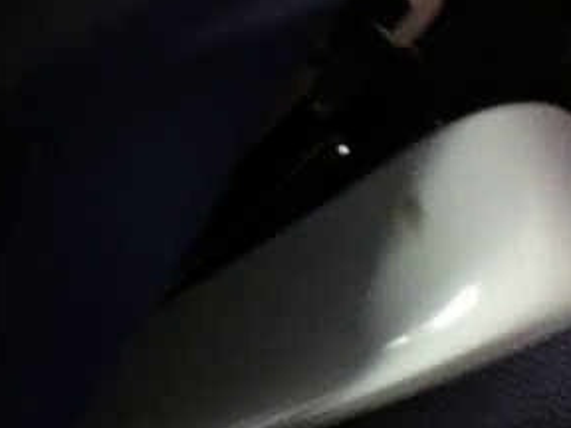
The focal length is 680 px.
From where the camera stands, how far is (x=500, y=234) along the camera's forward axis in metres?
0.06

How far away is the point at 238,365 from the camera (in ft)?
0.24

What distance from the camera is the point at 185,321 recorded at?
0.08 meters

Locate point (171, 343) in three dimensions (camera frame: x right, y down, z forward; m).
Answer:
(-0.013, 0.015, 0.077)

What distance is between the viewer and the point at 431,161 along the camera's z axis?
0.215ft

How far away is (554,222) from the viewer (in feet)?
0.20

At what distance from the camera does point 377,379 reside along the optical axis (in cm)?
6.8

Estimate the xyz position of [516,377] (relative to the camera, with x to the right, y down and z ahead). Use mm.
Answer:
(28, 19, 77)

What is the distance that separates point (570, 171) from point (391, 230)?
1.9cm

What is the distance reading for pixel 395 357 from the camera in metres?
0.07

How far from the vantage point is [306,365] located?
7.1cm

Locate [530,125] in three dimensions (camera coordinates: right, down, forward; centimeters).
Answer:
(2.4, -0.8, 6.4)

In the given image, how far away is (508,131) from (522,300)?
1.6 cm

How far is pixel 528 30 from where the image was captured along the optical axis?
0.08 meters
